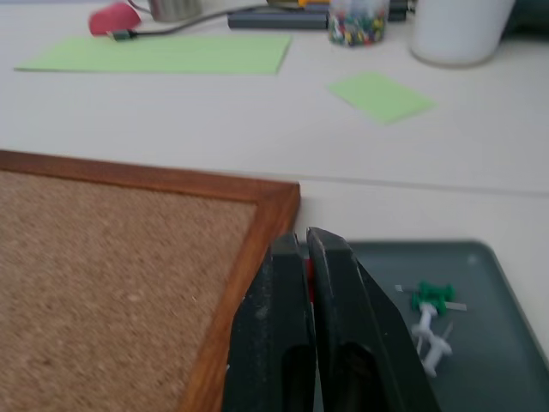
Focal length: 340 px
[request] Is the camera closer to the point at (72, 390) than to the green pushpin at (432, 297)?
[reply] Yes
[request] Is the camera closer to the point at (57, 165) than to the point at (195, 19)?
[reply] Yes
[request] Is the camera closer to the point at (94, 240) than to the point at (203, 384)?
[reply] No
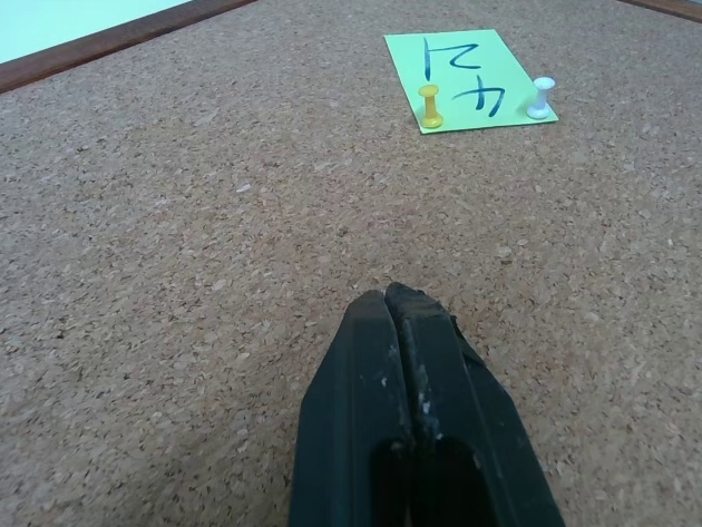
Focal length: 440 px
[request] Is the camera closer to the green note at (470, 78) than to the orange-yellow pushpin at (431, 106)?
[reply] No
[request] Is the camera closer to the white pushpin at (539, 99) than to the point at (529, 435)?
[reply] No
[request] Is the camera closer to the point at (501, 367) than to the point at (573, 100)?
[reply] Yes
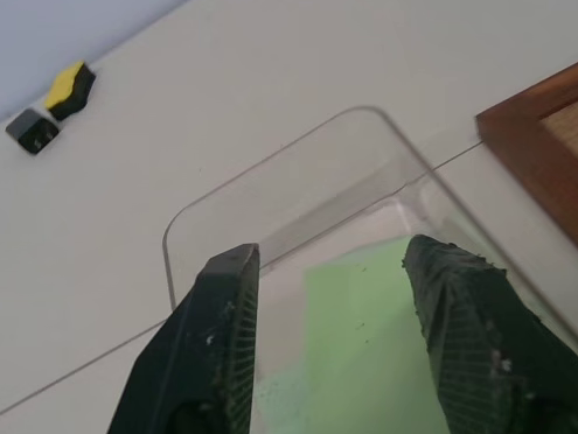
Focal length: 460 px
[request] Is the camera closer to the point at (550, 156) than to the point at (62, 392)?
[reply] Yes
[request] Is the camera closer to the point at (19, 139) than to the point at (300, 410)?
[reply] No
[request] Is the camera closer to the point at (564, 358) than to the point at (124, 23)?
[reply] Yes
